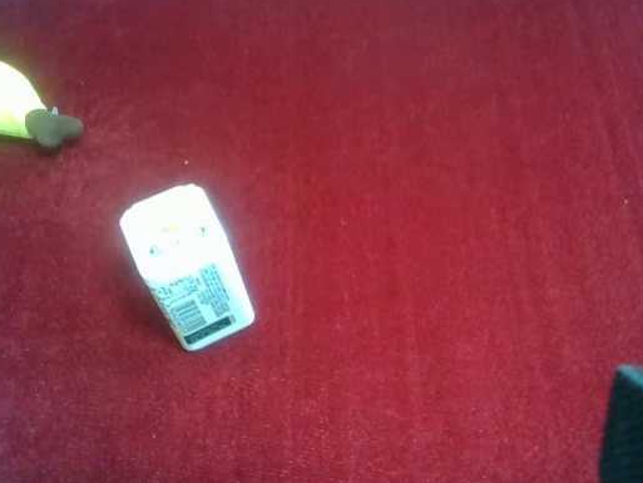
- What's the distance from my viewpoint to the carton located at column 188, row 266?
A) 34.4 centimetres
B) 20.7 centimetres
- A)
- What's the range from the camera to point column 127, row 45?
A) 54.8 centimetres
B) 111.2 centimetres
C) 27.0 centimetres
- A)
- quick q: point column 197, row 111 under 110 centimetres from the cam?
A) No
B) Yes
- B)
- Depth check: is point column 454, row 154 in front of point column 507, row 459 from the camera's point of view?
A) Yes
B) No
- B)
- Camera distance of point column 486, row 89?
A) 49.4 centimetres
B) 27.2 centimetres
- A)
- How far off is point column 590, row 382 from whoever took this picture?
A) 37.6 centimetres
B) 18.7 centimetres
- A)
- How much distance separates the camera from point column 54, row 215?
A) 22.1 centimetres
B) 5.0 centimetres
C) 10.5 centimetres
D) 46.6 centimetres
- D)
